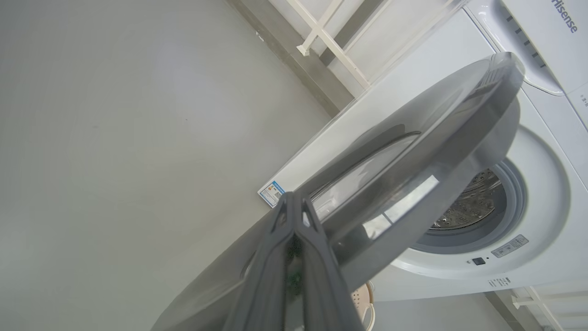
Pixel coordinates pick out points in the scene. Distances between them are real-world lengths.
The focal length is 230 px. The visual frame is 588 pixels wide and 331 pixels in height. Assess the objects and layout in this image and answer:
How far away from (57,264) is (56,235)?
60 mm

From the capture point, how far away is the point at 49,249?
427 millimetres

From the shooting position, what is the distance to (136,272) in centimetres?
50.8

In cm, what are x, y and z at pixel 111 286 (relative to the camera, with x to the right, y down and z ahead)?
(-40.2, 27.6, 46.7)

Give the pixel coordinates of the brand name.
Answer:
(563, 16)

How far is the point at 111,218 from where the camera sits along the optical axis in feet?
1.710

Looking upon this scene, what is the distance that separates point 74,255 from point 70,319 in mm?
122

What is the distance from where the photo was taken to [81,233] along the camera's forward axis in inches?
18.54

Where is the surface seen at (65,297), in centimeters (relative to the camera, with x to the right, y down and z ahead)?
(-45.6, 27.2, 41.0)

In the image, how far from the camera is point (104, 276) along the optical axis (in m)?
0.465

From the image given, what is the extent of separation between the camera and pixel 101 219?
0.506 m

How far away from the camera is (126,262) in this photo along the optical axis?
50.4 centimetres

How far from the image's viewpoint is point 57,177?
0.484 metres

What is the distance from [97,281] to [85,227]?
0.400ft

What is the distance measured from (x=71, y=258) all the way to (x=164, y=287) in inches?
8.04
